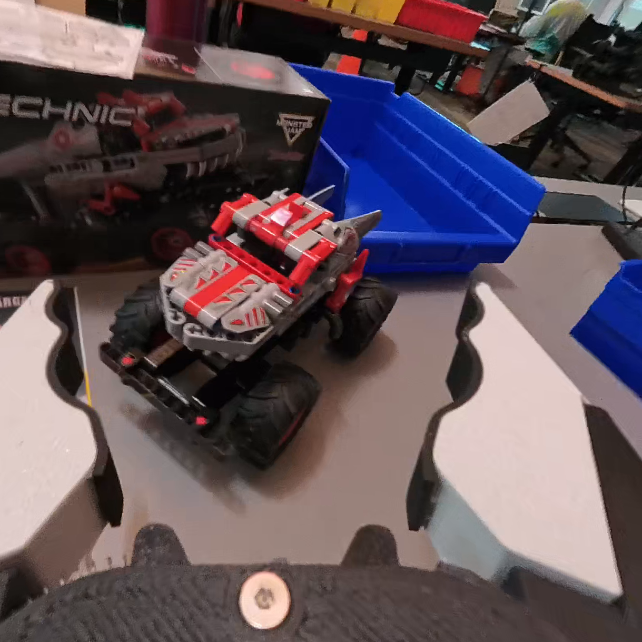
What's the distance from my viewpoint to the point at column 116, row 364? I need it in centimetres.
20.1cm

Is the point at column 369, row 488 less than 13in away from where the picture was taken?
Yes

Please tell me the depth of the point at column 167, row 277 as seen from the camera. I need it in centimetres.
18.0cm

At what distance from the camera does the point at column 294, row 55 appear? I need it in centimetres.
187.4cm

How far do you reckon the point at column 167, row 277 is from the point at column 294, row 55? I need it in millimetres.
2073mm

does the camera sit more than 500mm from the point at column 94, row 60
No

